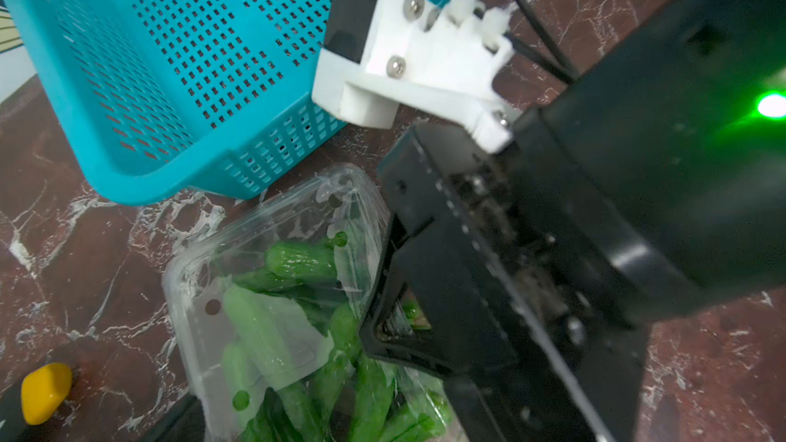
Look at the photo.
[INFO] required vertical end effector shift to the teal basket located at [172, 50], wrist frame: Up 4.0 in.
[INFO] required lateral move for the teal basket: Left.
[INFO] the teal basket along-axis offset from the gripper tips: 10.5 in.
